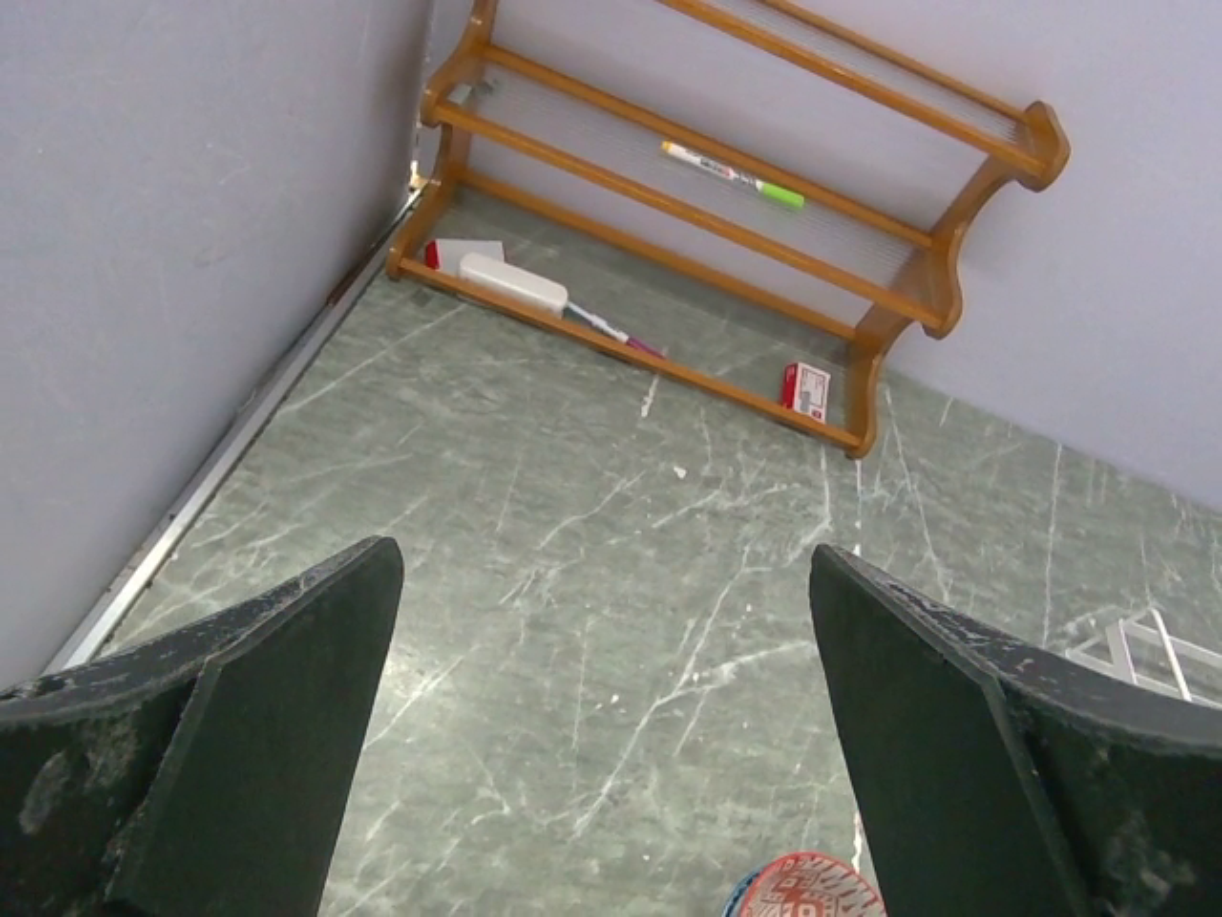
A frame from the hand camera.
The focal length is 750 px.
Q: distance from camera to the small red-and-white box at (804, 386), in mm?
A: 757
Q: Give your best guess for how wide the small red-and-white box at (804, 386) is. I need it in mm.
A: 47
